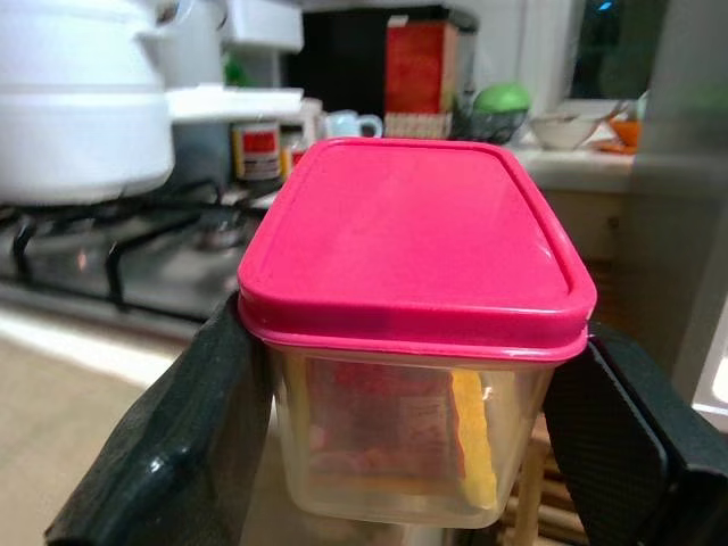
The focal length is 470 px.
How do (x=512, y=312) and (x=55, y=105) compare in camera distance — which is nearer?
(x=512, y=312)

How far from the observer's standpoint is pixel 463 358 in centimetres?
6.9

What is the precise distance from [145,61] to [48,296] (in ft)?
0.850

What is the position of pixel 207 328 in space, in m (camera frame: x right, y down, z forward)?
(-0.026, 0.009, 0.076)

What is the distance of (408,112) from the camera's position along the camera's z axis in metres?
0.882

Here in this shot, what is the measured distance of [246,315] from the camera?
2.96 inches

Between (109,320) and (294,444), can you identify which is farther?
(109,320)

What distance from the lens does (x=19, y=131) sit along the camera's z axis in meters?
0.379

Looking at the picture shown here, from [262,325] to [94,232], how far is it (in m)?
0.437

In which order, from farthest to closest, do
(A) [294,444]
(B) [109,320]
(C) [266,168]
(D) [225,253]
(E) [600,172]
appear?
(E) [600,172] → (C) [266,168] → (D) [225,253] → (B) [109,320] → (A) [294,444]

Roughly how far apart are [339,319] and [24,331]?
30.5cm

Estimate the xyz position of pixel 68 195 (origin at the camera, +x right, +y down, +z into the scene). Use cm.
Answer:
(-26.6, -6.9, 41.1)

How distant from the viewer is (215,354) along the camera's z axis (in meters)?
0.069

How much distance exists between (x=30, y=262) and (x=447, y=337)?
0.409 metres

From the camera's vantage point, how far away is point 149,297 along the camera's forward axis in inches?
12.12

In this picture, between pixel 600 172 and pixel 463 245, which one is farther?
pixel 600 172

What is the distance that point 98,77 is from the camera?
40.4 cm

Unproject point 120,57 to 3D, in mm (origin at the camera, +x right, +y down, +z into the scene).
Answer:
(-224, -195, 418)

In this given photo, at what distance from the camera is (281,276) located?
0.075 m

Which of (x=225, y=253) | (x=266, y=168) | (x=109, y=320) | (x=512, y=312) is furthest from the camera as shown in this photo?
(x=266, y=168)

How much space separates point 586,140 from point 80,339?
3.428ft

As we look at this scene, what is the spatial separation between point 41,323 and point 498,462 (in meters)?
0.311

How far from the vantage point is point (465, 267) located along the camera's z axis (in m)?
0.079
